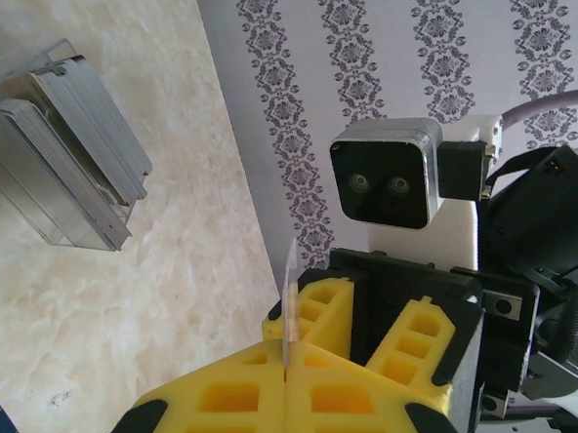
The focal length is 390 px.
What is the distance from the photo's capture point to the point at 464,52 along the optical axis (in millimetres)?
589

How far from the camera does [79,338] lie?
26.3 cm

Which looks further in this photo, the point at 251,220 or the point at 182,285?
the point at 251,220

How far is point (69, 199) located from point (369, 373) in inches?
7.37

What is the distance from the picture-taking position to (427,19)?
0.589 meters

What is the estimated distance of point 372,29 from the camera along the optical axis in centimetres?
60.9

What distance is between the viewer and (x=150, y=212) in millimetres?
370

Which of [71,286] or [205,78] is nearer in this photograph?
[71,286]

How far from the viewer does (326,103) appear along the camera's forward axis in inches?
25.63

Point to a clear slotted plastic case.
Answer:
(60, 144)

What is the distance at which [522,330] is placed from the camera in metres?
0.157

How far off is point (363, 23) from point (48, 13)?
0.464 meters

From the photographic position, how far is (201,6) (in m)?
0.651

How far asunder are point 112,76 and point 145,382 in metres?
0.275

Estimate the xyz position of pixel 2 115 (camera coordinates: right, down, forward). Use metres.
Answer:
(-0.132, -0.047, 0.174)

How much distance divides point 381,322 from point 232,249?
0.373 metres

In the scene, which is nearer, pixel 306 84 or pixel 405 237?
pixel 405 237

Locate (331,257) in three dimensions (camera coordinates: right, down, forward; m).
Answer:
(0.021, 0.021, 0.191)
